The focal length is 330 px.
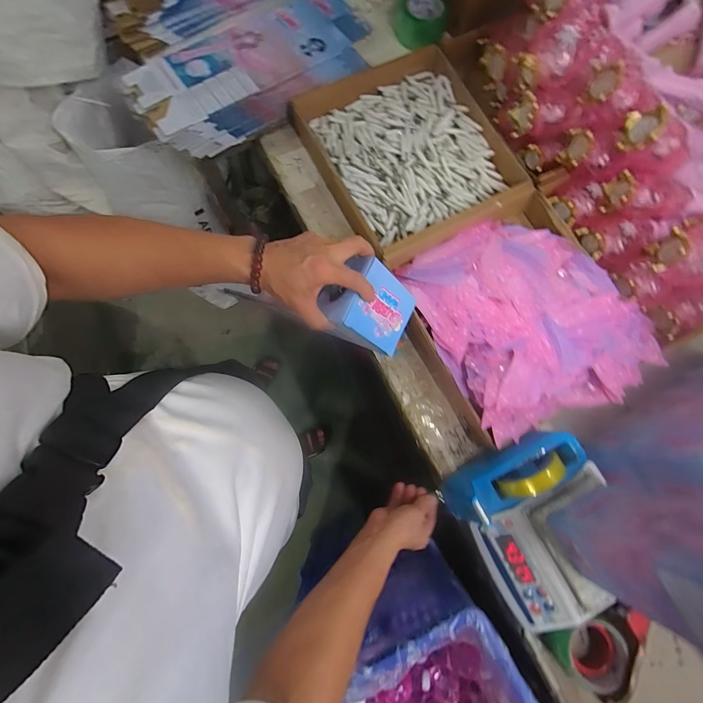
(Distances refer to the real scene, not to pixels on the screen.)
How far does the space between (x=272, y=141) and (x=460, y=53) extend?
49.0cm

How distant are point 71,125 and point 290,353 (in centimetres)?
91.3

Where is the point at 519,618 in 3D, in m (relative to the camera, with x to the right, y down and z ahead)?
(0.260, 0.412, 0.506)

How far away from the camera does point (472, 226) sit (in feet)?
2.10

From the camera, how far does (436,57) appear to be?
71.5 centimetres

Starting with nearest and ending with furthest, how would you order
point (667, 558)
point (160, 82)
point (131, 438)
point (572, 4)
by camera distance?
point (131, 438) < point (667, 558) < point (572, 4) < point (160, 82)

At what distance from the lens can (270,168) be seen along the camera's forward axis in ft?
2.27

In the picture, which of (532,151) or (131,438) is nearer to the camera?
(131,438)

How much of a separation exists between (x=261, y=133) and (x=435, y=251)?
45.2 centimetres

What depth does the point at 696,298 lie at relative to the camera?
0.58 metres

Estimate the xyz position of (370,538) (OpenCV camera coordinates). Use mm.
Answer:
(25, 250, 439)

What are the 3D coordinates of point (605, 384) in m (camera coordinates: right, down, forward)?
(0.415, 0.053, 0.536)

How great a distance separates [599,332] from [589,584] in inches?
15.06

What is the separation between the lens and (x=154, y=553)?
0.632 feet

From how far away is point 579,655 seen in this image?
0.51 meters

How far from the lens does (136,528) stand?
19.2 cm

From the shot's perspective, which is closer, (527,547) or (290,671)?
(290,671)

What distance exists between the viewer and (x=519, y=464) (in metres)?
0.49

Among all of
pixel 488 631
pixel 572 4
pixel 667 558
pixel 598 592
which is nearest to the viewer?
pixel 667 558

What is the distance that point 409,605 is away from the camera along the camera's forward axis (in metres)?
0.51

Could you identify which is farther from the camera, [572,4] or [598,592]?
[572,4]

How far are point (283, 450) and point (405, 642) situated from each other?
0.30 metres

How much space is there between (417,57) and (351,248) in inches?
24.93
